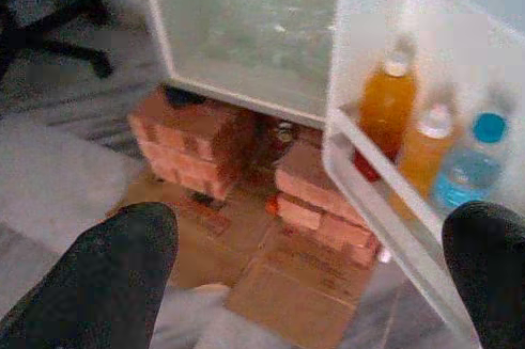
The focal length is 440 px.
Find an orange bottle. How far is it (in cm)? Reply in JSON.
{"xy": [390, 90], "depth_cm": 53.6}
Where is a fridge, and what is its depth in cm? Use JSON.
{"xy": [280, 30], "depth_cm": 82.5}
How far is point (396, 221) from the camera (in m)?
0.547
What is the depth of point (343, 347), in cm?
82.1
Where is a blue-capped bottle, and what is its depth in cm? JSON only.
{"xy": [471, 169], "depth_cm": 45.6}
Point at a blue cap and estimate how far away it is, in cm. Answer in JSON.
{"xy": [490, 126], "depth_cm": 41.6}
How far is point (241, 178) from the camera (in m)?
1.041
